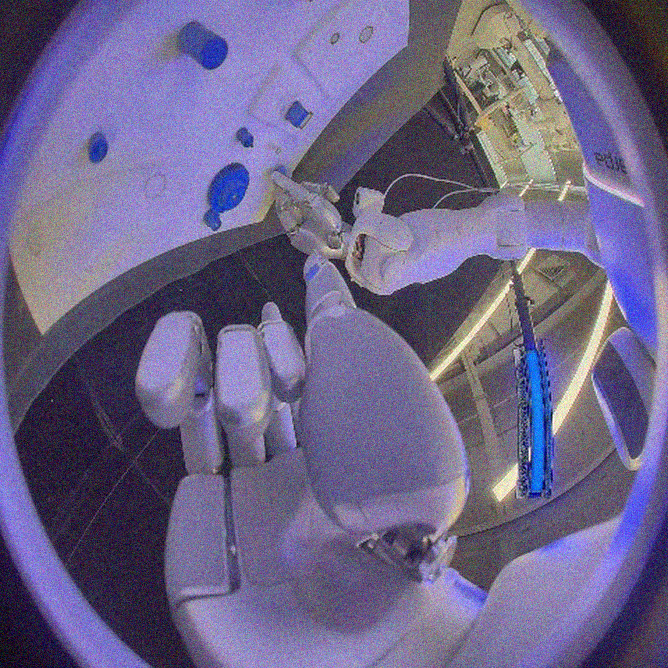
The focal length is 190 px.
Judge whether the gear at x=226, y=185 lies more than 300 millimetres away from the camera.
No
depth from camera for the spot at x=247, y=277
924 millimetres
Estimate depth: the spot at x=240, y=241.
369 millimetres
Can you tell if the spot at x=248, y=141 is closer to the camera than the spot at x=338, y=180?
Yes
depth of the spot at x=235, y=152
167 millimetres
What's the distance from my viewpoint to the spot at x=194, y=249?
245 millimetres
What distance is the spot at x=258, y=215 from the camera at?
344 millimetres
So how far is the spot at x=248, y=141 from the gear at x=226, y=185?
54 millimetres
